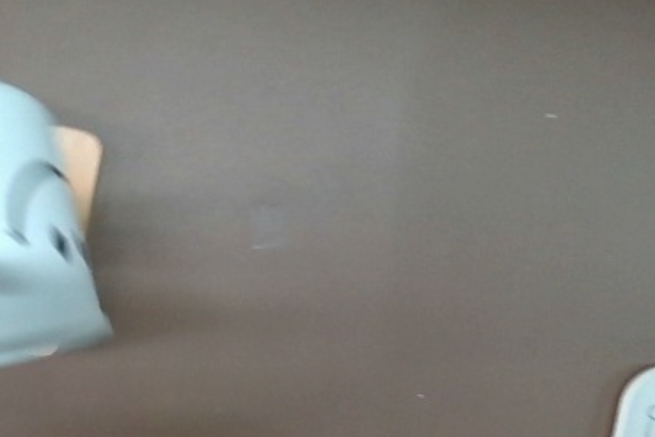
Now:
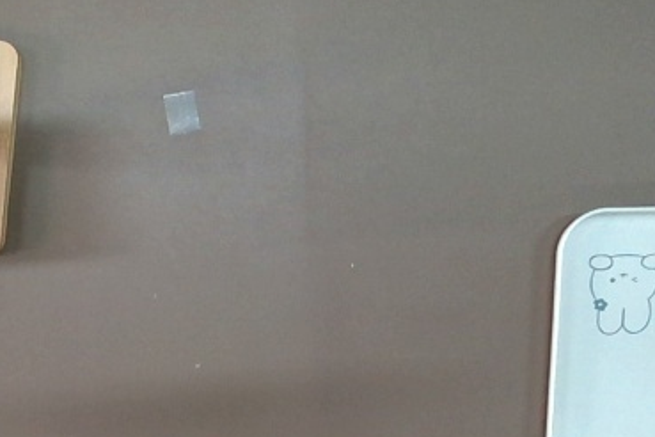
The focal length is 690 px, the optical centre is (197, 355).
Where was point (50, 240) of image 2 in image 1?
[114, 342]
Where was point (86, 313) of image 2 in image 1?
[144, 419]
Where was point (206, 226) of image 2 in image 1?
[279, 343]
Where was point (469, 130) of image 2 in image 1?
[554, 273]
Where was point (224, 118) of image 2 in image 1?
[311, 235]
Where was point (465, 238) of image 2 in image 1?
[535, 378]
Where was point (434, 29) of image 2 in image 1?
[534, 168]
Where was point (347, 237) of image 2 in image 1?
[419, 366]
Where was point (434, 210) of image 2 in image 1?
[508, 348]
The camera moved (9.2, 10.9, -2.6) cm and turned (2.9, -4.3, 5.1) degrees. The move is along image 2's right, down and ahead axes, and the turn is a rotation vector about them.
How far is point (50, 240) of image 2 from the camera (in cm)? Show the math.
Match in image 1: (114, 342)
Lens distortion: small
Without the rotation = (114, 342) rotated by (-2.9, 4.3, -5.1) degrees = (167, 382)
Disparity in y = 382 − 240 = 142 px
Pixels from centre = 382 − 355 = 27 px
Depth = (focal length × move down − pixels from centre × move ahead) ÷ disparity = (690 × 10.9 − 27 × (-2.6)) ÷ 142 = (7521 − (-70.2)) ÷ 142 = 7591.2 ÷ 142 = 53.5 cm
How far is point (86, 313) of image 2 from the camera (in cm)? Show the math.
Match in image 1: (144, 419)
Lens distortion: small
Without the rotation = (144, 419) rotated by (-2.9, 4.3, -5.1) degrees = (203, 456)
Disparity in y = 456 − 313 = 143 px
Pixels from centre = 456 − 355 = 101 px
Depth = (focal length × move down − pixels from centre × move ahead) ÷ disparity = (690 × 10.9 − 101 × (-2.6)) ÷ 143 = (7521 − (-262.6)) ÷ 143 = 7783.6 ÷ 143 = 54.4 cm
